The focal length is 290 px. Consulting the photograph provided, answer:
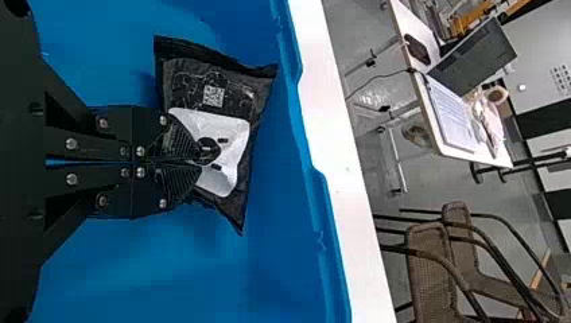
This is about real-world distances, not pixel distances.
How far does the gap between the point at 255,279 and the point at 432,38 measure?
1346 millimetres

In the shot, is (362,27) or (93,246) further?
(362,27)

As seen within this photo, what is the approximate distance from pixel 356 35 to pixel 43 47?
2588mm

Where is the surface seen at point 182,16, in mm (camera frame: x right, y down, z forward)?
(-97, -131, 264)

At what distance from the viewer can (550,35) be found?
6866mm

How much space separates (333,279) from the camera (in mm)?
201

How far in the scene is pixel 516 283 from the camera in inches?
46.95

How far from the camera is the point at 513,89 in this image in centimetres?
749.0

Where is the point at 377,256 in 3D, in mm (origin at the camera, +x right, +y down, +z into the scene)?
(114, 125, 378)

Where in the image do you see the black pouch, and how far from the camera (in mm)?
(182, 81), 185 mm

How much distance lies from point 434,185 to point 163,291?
2910mm

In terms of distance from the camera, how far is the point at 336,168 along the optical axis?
368 mm

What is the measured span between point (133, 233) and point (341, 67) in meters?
2.140

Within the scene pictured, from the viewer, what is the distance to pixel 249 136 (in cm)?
20.6

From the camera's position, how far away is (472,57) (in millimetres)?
953

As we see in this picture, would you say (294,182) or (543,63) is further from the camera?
(543,63)

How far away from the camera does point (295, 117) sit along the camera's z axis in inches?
9.12

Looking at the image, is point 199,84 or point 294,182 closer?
point 199,84
